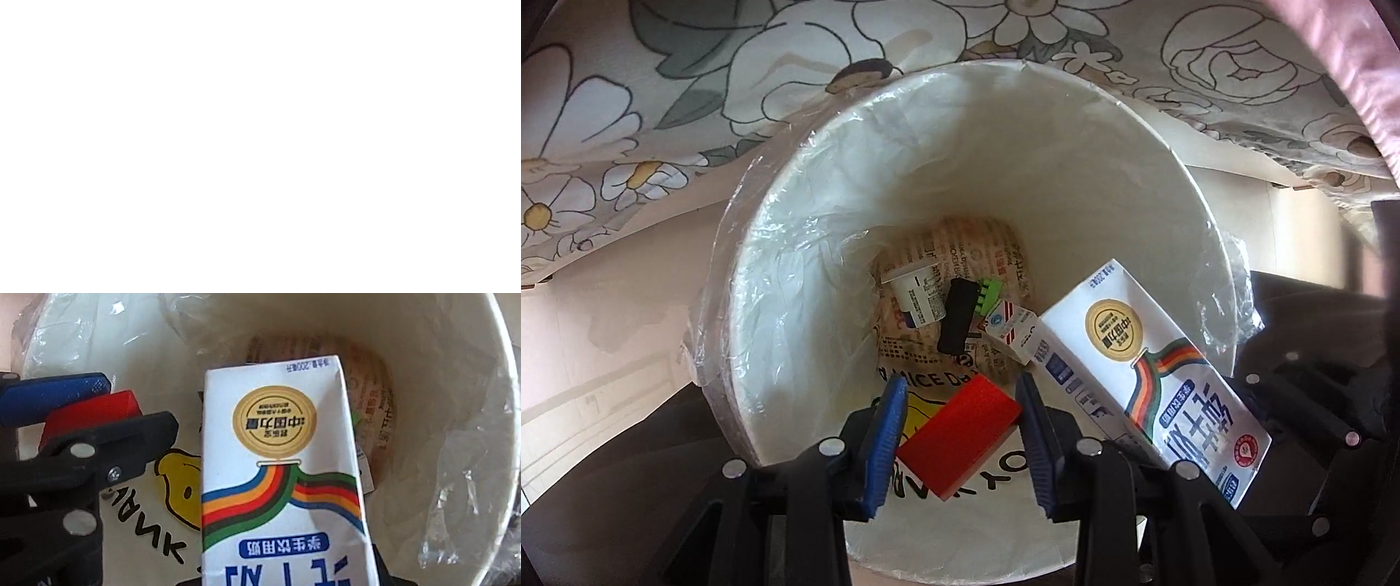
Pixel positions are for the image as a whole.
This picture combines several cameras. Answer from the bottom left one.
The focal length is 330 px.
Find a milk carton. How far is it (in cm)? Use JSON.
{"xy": [289, 531], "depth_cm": 9.3}
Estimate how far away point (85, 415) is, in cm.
10.1
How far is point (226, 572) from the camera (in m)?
0.087
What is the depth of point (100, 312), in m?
0.155
